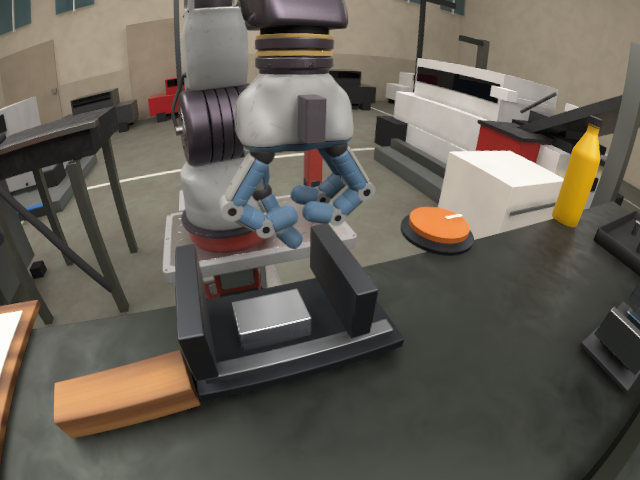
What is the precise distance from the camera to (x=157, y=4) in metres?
4.553

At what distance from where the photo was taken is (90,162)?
3222 millimetres

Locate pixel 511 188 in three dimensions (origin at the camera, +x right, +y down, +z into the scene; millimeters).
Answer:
(837, -225, 1241)

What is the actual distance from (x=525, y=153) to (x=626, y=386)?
7.299ft

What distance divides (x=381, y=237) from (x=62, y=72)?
6864mm

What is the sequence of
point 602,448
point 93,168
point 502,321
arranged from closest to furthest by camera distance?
point 602,448 → point 502,321 → point 93,168

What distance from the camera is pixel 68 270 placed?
5.578ft

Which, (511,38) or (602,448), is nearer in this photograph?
(602,448)

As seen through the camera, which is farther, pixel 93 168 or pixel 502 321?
pixel 93 168

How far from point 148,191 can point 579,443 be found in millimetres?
3162

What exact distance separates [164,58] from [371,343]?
6.776 metres

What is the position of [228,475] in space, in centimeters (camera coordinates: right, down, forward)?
(-7.8, 20.1, 21.9)

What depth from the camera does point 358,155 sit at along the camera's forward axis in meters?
3.564

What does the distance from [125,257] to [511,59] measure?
817.7 centimetres

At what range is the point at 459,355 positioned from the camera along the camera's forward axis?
33.5cm

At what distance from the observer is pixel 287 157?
3.433m

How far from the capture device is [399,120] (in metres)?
3.703

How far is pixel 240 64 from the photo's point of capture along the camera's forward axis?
427mm

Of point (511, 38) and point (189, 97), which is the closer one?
point (189, 97)

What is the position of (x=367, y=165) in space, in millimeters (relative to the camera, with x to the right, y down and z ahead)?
(494, -774, 3297)

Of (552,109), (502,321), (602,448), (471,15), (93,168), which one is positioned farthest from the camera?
(471,15)

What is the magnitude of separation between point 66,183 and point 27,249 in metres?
1.508

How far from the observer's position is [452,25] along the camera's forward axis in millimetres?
6803
